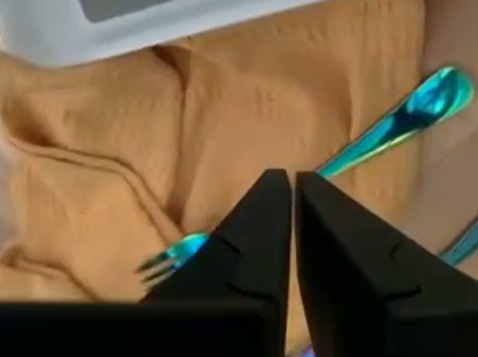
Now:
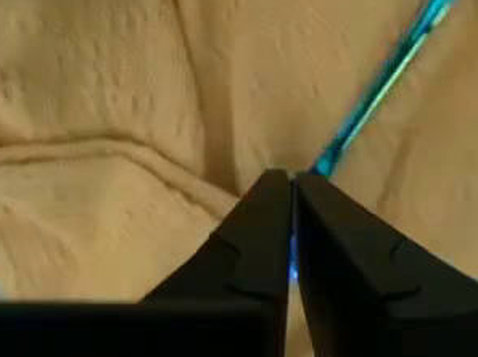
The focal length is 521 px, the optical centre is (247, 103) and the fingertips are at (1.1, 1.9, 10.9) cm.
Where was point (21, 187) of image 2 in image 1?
[54, 171]
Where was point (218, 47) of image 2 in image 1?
[201, 132]
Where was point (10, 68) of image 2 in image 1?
[73, 112]
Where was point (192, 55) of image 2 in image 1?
[182, 134]
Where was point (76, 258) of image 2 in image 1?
[70, 220]
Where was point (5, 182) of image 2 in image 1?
[46, 166]
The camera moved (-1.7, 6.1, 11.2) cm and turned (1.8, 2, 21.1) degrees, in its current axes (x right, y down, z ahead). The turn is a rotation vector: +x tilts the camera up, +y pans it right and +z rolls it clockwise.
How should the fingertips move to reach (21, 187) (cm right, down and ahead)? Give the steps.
In image 1: (54, 171)
Lens distortion: small
Without the rotation = (54, 171) rotated by (-1.8, -2, -21.1) degrees = (73, 258)
Shift in y = 258 − 187 = 71 px
Pixels from centre = 258 − 103 = 155 px
Depth = (focal length × move down − pixels from centre × move ahead) / shift = (521 × 6.1 − 155 × 11.2) / 71 = (3178.1 − 1736) / 71 = 1442.1 / 71 = 20.3 cm
Right of the camera = (x − centre x) × depth / focal length = (21 − 247) × 20.3 / 521 = -8.8 cm
Down from the camera = (y − centre y) × depth / focal length = (187 − 103) × 20.3 / 521 = 3.3 cm
From the fingertips = (right, down, depth) − fingertips = (-8.8, 3.3, 20.3) − (1.1, 1.9, 10.9) = (-9.9, 1.4, 9.4) cm
Between the fingers? no
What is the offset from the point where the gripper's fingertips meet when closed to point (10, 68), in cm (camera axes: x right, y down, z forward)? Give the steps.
In image 1: (73, 112)
Lens distortion: small
Without the rotation = (73, 112) rotated by (-1.8, -2, -21.1) degrees = (71, 195)
Shift in y = 195 − 68 = 127 px
Pixels from centre = 195 − 103 = 92 px
Depth = (focal length × move down − pixels from centre × move ahead) / shift = (521 × 6.1 − 92 × 11.2) / 127 = (3178.1 − 1030.4) / 127 = 2147.7 / 127 = 16.9 cm
Right of the camera = (x − centre x) × depth / focal length = (10 − 247) × 16.9 / 521 = -7.7 cm
Down from the camera = (y − centre y) × depth / focal length = (68 − 103) × 16.9 / 521 = -1.1 cm
From the fingertips = (right, down, depth) − fingertips = (-7.7, -1.1, 16.9) − (1.1, 1.9, 10.9) = (-8.8, -3.0, 6.0) cm
Between the fingers? no
